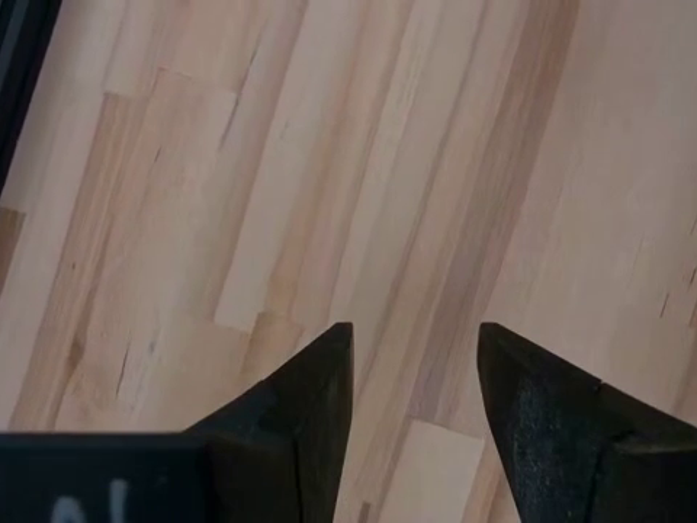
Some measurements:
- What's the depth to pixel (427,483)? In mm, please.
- Approximately 253 millimeters.
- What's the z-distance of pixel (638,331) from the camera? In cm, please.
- Roughly 24.7 centimeters from the viewpoint.
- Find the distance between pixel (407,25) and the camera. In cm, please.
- Depth: 26.0 centimeters.
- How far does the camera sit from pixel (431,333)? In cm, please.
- Pixel (431,333) sits about 25.5 centimeters away.
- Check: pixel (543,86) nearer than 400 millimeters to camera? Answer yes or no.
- Yes
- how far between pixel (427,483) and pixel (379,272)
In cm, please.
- Just about 11.8 centimeters.
